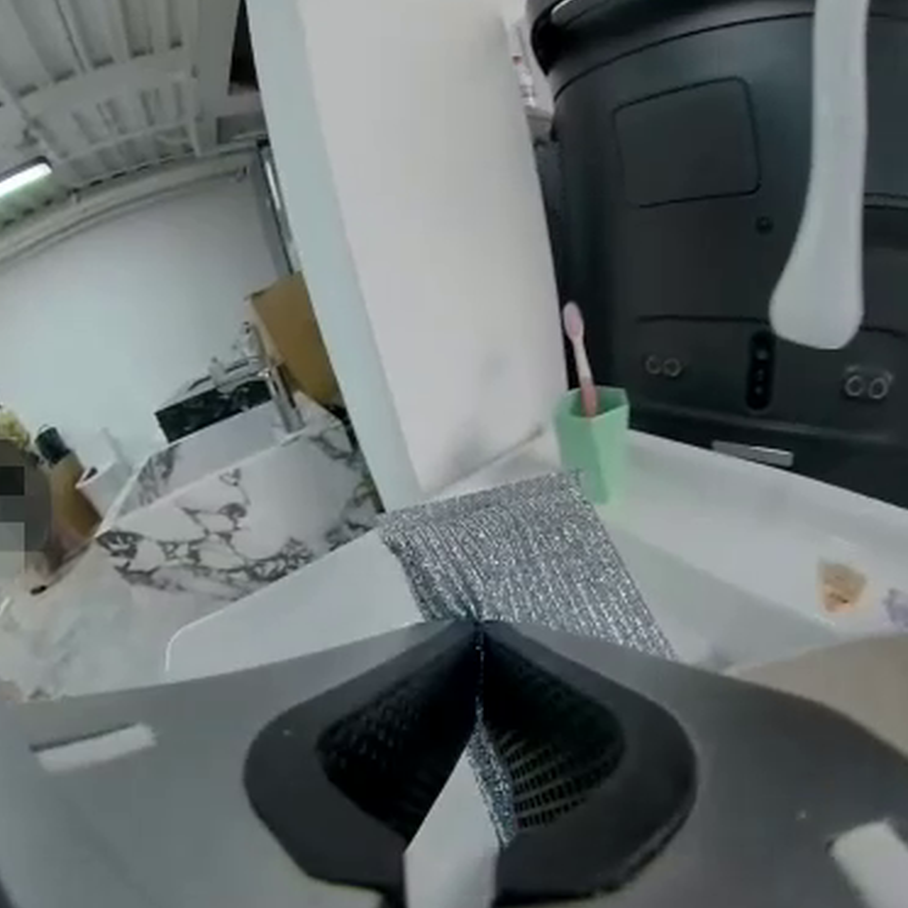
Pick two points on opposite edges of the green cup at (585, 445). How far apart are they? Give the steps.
Actual size ~ 5.7 cm
Opposite edges: (560, 445), (626, 445)
Apparent size = 626 - 560 = 66 px
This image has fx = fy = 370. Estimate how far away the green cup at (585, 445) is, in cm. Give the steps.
Distance = focal length * actual size / apparent size = 370 * 5.7 / 66 = 32.0 cm
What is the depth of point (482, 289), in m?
0.382
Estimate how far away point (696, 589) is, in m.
0.239
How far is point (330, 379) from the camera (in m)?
1.370
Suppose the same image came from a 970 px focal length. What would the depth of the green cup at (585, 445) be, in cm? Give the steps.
Distance = focal length * actual size / apparent size = 970 * 5.7 / 66 = 83.8 cm
